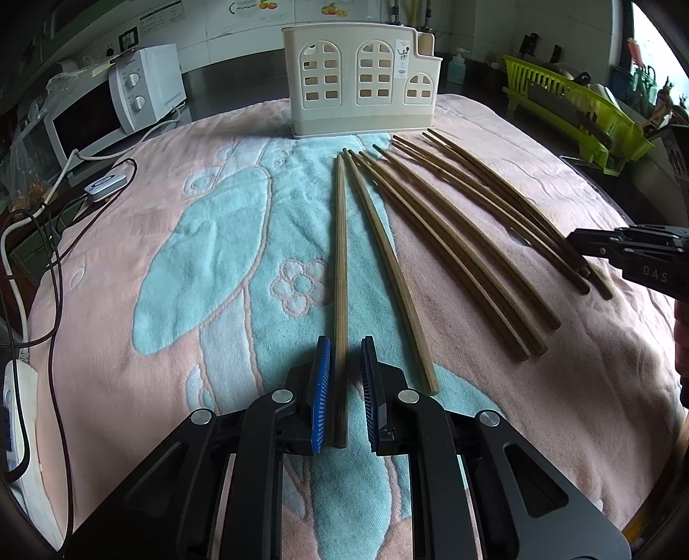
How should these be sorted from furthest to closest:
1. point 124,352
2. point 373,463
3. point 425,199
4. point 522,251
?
point 425,199 → point 522,251 → point 124,352 → point 373,463

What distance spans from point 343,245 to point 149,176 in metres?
0.294

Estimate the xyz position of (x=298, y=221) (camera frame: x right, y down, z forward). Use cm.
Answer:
(-3.5, -4.1, 18.7)

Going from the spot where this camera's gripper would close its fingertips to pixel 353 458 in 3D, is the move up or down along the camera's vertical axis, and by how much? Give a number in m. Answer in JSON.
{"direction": "down", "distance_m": 0.044}

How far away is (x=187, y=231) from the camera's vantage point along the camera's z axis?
0.601 feet

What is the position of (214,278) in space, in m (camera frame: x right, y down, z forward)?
(-0.085, 0.000, 0.156)

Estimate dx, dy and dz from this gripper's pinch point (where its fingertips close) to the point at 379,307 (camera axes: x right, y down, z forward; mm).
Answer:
(18, -19, 13)

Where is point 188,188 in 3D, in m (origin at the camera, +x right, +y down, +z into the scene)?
(-0.162, -0.092, 0.225)

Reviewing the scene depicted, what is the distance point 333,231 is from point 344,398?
0.362 feet

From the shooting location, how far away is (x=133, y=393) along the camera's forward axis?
10.3 cm

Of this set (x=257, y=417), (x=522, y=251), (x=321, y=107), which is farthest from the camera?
(x=321, y=107)

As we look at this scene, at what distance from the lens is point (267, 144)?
0.281m

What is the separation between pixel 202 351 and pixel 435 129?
1.214ft

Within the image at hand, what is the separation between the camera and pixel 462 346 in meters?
0.128

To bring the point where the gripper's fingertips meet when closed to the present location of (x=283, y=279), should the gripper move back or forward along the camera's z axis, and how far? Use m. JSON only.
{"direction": "forward", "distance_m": 0.026}

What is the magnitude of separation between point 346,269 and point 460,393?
95mm

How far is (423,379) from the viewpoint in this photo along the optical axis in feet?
0.385

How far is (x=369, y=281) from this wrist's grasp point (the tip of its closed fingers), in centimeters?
4.3

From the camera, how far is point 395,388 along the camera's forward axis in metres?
0.082

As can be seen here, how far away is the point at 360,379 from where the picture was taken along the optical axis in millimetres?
120

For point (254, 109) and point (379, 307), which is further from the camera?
point (254, 109)

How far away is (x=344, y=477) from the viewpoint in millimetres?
91

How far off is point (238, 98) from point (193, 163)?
45.6cm

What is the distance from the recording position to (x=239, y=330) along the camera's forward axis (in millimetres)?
134

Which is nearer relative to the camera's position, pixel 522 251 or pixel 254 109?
pixel 522 251

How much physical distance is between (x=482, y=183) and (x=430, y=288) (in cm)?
14.8
